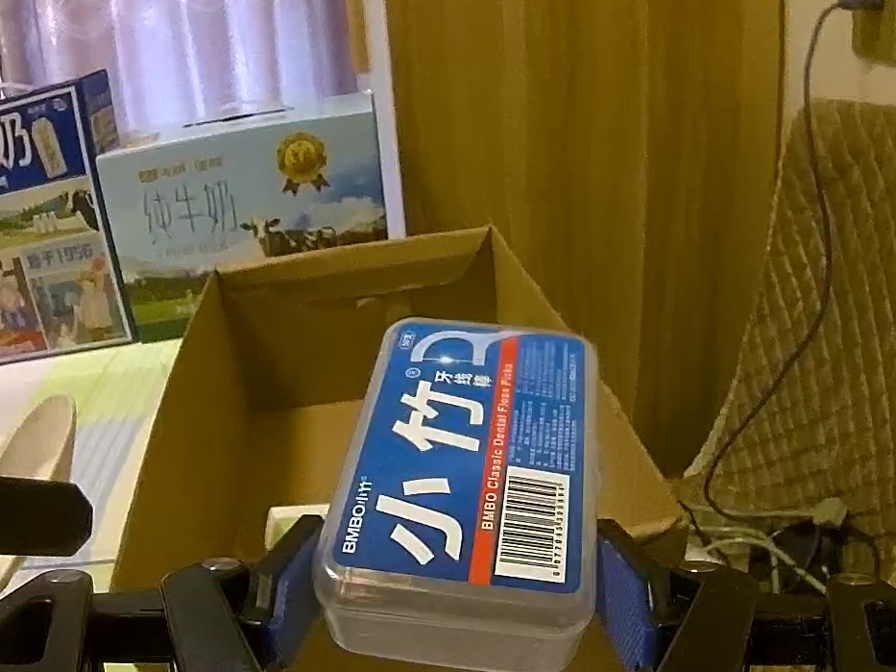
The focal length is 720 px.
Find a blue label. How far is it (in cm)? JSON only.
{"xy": [467, 479], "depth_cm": 13.2}
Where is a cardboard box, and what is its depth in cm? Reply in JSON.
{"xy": [200, 197], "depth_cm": 63.8}
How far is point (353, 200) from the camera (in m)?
0.661
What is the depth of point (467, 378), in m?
0.152
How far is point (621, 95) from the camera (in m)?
0.801
